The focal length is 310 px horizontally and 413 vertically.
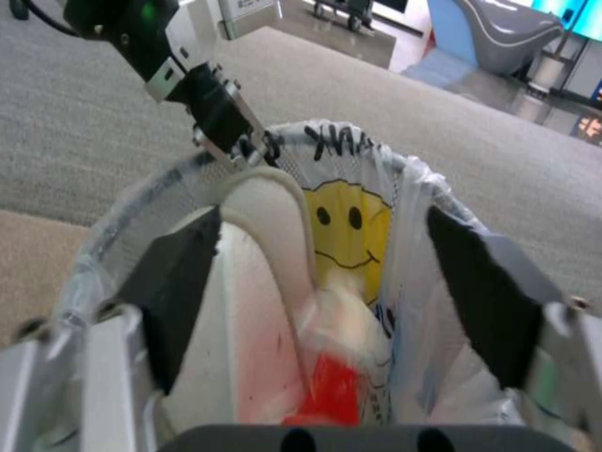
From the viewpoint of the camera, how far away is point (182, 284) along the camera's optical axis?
96 millimetres

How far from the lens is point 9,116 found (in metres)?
0.695

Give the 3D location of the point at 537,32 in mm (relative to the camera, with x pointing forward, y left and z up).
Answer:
(4288, -3333, 2030)

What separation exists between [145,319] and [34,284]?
1.666 ft

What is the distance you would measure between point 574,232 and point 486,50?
404.7 centimetres

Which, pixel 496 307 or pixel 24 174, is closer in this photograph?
pixel 496 307

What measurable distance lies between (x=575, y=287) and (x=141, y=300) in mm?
1233

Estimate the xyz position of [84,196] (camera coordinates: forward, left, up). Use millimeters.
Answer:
(592, 433, 40)

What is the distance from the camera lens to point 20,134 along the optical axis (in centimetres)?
66.6

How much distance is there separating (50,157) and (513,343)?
0.830 metres

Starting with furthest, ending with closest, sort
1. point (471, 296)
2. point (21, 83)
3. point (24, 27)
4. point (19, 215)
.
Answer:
point (24, 27), point (21, 83), point (19, 215), point (471, 296)

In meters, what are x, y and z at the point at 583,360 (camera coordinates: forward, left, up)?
(0.071, -0.066, -0.024)

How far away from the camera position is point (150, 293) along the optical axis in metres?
0.083

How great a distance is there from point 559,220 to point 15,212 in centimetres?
179.6

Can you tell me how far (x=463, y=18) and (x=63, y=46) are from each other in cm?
490.7

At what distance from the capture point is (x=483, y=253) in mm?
100

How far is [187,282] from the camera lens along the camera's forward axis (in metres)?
0.100

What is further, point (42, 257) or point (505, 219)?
point (505, 219)

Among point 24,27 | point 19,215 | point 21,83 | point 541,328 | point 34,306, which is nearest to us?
point 541,328

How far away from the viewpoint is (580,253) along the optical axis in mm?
1118

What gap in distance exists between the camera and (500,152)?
1.801m

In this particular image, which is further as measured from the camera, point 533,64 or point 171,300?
point 533,64

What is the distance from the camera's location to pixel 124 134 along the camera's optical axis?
0.783 m
